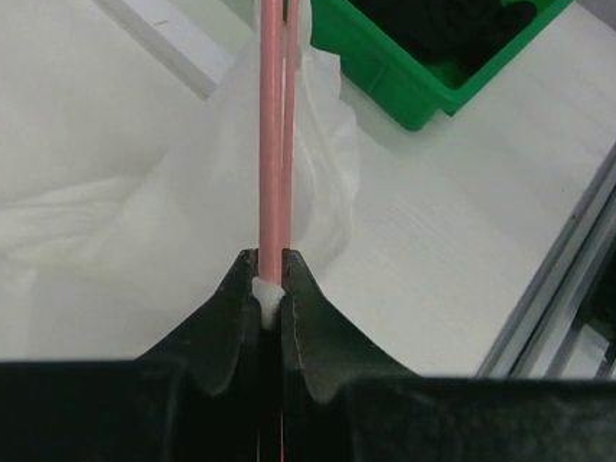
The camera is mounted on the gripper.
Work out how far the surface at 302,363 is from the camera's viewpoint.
roughly 8.0 cm
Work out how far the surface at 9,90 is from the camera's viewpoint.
roughly 36.0 cm
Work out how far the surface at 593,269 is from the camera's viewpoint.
roughly 45.9 cm
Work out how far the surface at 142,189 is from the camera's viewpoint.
roughly 33.9 cm
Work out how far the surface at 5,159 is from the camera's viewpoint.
roughly 33.8 cm
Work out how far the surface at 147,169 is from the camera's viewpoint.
roughly 36.9 cm
